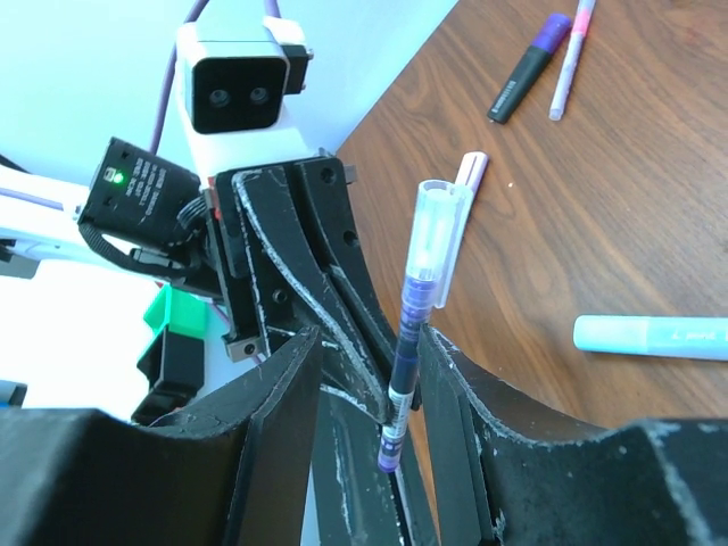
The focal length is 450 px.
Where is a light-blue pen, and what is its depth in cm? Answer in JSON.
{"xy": [655, 336], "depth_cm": 26.4}
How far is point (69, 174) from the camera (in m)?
0.67
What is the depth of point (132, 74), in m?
0.58
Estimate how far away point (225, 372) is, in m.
0.74
